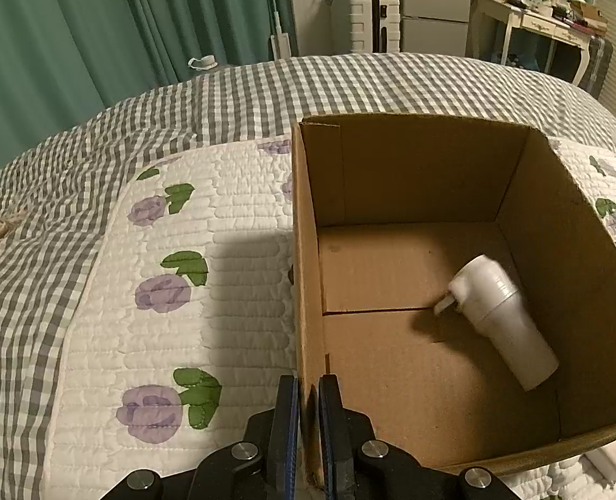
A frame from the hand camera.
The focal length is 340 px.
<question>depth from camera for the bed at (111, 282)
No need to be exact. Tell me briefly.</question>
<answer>Looks like 0.25 meters.</answer>
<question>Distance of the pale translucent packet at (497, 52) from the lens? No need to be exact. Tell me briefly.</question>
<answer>The camera can't see the pale translucent packet from here.</answer>
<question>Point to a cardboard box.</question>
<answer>(585, 233)</answer>
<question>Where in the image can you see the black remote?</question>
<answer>The camera can't see the black remote from here.</answer>
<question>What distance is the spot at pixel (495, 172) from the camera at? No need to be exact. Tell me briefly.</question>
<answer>It's 0.23 meters away.</answer>
